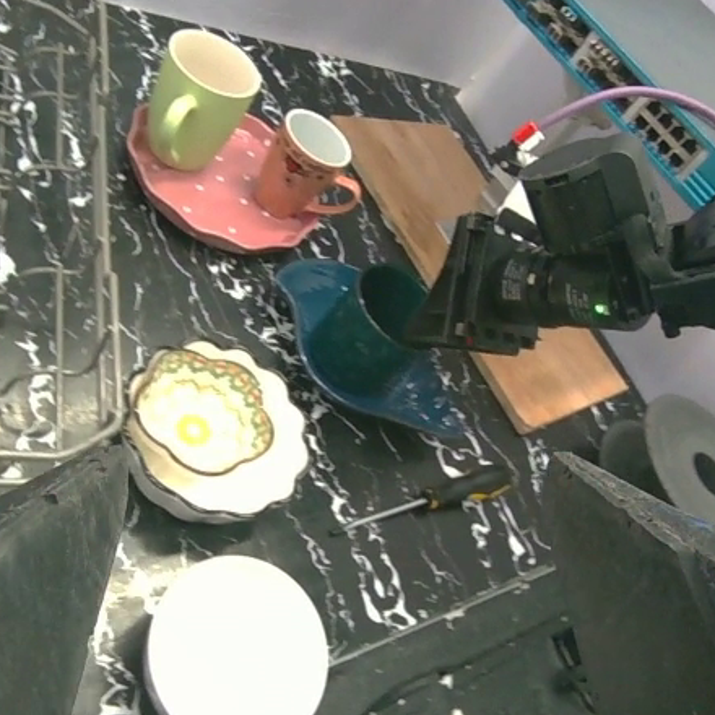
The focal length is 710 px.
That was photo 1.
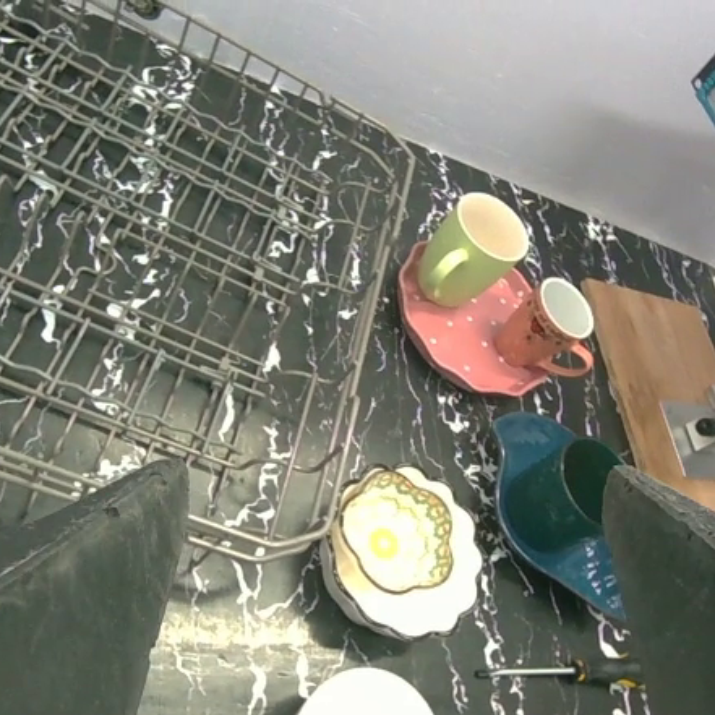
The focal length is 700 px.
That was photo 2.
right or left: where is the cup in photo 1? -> left
